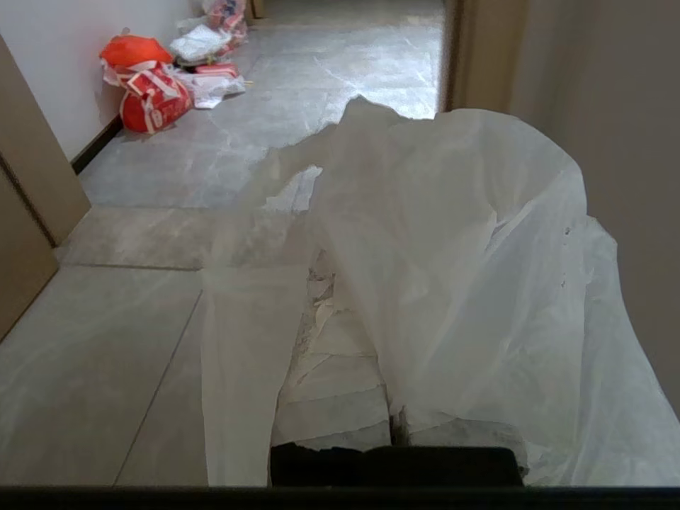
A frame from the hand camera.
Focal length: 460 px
I want the depth gap: how far behind pixel <674, 52> is pixel <74, 460>?
1.2 ft
Give the depth of pixel <64, 122> relative to the camera.
4.7 ft
Give me the range from the camera to pixel <185, 465>.
2.5 ft
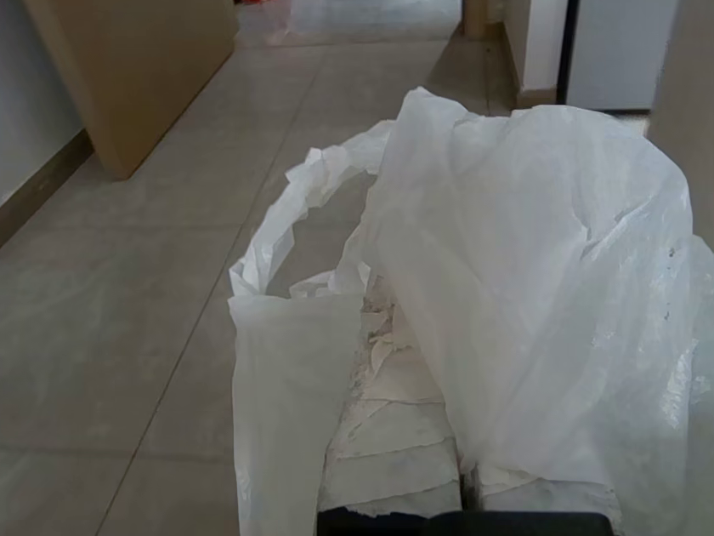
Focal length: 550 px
I want the depth gap: how far behind pixel <121, 37> is pixel <375, 46>?
2.1 ft
Give the depth of pixel <96, 376> relative to the camera.
3.4 ft
Give me the range from the camera to pixel <189, 114>.
6.1 ft
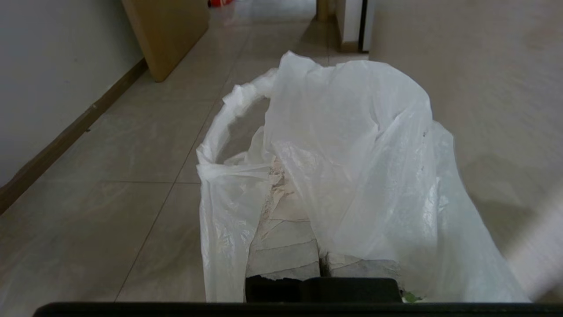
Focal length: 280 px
I want the depth gap: how far behind pixel <112, 108> is pixel <271, 26>?
2.7 ft
Give the depth of pixel <479, 53> relative to the camera.
0.7 ft
Give me the range from the camera to pixel <128, 249>.
2.9 ft
